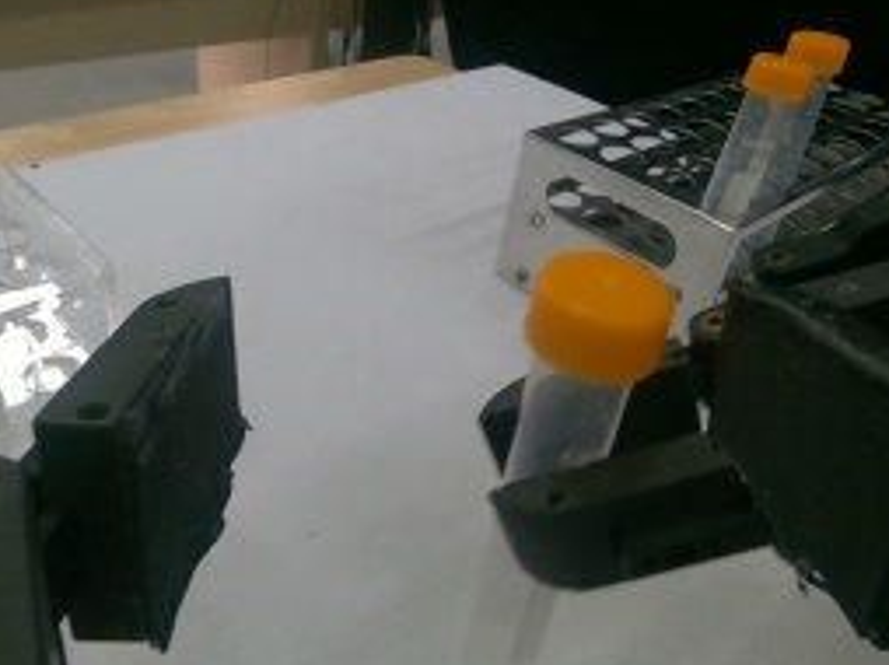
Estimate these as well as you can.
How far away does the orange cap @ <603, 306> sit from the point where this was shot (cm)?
It's about 11.0 cm away.
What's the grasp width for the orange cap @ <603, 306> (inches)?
0.8 in
